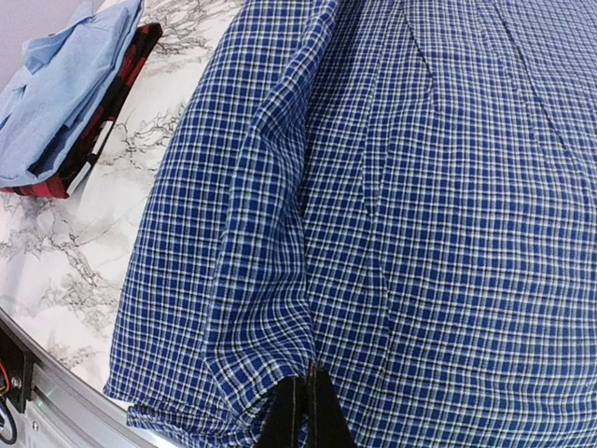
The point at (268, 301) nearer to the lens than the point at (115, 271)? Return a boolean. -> True
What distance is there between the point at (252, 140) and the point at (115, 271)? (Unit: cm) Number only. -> 14.3
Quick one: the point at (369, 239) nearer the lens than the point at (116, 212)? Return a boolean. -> True
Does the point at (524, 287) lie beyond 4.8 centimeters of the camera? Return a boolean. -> True
